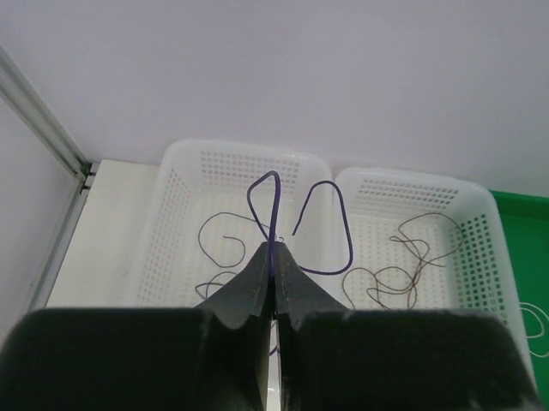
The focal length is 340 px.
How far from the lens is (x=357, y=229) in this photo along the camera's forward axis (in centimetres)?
59.9

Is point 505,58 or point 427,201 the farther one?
point 427,201

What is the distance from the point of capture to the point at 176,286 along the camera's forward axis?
1.770 feet

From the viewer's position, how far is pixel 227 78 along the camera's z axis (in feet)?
1.372

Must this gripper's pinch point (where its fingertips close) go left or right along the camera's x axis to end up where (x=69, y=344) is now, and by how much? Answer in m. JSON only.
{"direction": "left", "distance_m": 0.016}

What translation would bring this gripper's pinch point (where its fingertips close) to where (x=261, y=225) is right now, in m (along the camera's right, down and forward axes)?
(-0.007, 0.005, 0.422)

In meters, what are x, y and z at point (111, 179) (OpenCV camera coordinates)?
(-0.286, -0.062, 0.625)

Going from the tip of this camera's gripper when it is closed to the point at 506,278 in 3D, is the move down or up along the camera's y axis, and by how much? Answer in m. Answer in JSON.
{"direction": "down", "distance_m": 0.078}

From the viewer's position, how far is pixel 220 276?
0.552 m

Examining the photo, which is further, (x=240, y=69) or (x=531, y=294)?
(x=531, y=294)

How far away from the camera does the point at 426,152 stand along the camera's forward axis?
511mm

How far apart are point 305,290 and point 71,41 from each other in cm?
44.7

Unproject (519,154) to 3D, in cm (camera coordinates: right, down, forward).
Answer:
(38.6, -8.8, 49.1)

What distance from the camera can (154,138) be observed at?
560 millimetres

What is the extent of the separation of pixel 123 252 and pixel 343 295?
373 millimetres

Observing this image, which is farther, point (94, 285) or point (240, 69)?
point (94, 285)

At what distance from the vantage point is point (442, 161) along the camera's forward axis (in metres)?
0.528

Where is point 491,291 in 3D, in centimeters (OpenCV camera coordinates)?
(34.0, 11.9, 49.0)

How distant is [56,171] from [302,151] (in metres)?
0.439

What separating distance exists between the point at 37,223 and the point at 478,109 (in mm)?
696

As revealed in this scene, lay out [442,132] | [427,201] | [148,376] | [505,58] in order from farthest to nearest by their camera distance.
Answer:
1. [427,201]
2. [442,132]
3. [505,58]
4. [148,376]

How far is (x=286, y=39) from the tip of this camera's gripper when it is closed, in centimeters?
29.3

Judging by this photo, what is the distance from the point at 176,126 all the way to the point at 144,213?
175mm

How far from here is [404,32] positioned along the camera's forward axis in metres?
0.334

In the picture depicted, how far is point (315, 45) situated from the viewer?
361mm

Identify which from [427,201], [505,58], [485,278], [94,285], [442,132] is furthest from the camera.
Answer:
[427,201]

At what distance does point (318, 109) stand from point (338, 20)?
13.1 cm
